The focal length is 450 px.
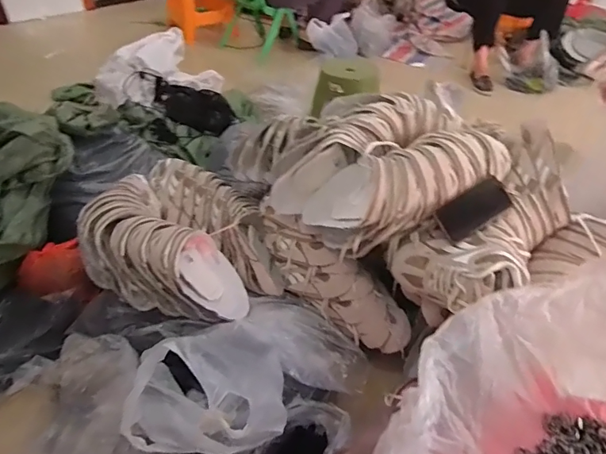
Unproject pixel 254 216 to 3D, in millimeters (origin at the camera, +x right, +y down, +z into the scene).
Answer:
(-123, -27, 1133)

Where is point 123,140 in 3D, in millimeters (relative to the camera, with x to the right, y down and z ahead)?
(-599, -287, 1498)

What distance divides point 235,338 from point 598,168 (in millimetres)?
1097

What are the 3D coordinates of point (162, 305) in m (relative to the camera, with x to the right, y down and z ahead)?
(-0.305, 0.169, 0.973)

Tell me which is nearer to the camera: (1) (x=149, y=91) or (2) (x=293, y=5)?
(1) (x=149, y=91)

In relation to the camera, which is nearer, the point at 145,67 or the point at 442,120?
the point at 442,120

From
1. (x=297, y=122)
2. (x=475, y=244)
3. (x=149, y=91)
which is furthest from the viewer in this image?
(x=149, y=91)

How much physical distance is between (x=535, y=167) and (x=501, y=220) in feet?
0.509

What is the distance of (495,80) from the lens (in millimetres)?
2361

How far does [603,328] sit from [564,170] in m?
0.949

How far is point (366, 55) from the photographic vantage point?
2.729 metres

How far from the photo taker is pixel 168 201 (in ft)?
3.801

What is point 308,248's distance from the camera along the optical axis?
40.76 inches

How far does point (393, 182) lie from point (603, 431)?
0.505 metres

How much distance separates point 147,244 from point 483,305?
70.3 centimetres

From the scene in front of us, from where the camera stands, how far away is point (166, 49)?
6.754 ft

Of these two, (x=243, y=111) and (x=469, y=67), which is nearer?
(x=243, y=111)

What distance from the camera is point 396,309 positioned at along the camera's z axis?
1051 mm

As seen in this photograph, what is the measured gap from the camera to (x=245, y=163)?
1.182 m

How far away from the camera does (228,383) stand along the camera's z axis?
0.755 metres

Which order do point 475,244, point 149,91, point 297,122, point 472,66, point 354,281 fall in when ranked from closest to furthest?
1. point 475,244
2. point 354,281
3. point 297,122
4. point 149,91
5. point 472,66

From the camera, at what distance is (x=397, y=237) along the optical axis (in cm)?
91.6

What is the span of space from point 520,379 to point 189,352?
1.671 feet
